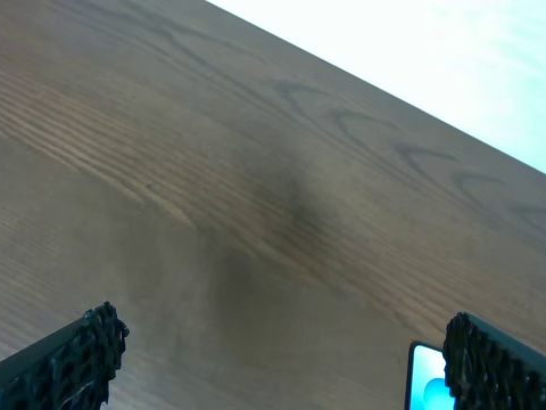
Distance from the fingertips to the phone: 36.2 centimeters.
